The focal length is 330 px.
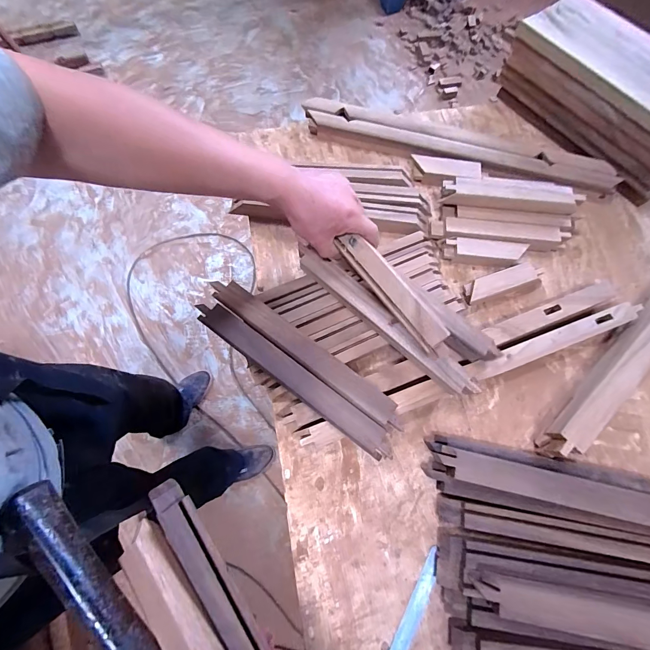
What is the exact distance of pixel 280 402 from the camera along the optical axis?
18.58 inches

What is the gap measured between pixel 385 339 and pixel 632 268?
1.451 feet

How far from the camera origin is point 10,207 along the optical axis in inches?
54.01

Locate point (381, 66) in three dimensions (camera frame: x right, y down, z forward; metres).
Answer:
(0.278, -1.274, 1.603)

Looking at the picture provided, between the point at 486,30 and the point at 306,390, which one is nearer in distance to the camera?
the point at 306,390

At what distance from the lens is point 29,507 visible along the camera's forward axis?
0.279m

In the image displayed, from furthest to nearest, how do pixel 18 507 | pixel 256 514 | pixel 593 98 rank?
1. pixel 256 514
2. pixel 593 98
3. pixel 18 507

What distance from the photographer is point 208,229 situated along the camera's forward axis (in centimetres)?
135.3

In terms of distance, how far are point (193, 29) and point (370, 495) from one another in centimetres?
221.7

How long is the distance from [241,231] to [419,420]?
1.129 m

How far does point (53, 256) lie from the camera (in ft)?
4.134

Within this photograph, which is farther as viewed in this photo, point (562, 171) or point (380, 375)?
point (562, 171)

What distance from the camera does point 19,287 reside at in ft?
4.126

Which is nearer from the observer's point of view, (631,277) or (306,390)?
(306,390)

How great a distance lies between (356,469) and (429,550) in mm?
133

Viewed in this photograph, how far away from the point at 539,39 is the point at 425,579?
823 millimetres

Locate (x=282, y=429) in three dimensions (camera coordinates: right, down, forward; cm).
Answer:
(-6.0, 14.8, 45.9)

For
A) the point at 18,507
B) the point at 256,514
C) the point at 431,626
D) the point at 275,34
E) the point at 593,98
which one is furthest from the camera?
the point at 275,34

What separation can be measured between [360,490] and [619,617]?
0.297m

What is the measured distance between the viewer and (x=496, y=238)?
51.7cm

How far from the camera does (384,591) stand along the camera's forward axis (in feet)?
1.340

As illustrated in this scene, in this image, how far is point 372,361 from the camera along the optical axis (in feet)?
1.604

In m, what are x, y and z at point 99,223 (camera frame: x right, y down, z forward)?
(-0.939, -0.421, 1.354)
